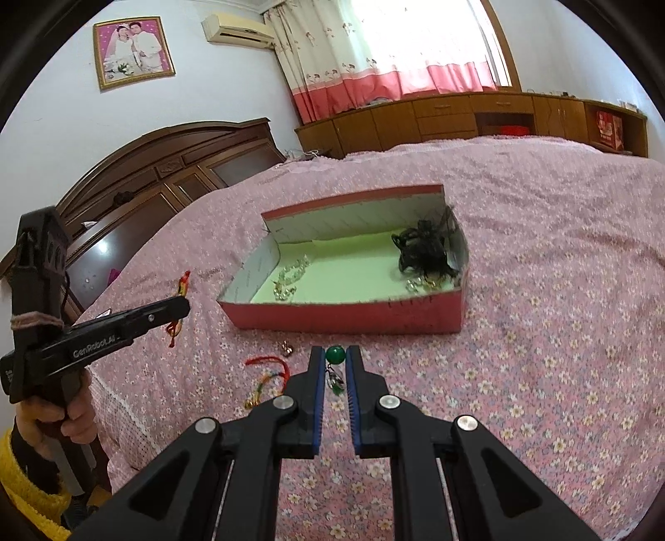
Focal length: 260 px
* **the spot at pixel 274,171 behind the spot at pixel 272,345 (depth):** 90.2 cm
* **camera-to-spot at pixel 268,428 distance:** 6.2 cm
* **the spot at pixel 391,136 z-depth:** 191.0 cm
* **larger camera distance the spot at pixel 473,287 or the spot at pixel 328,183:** the spot at pixel 328,183
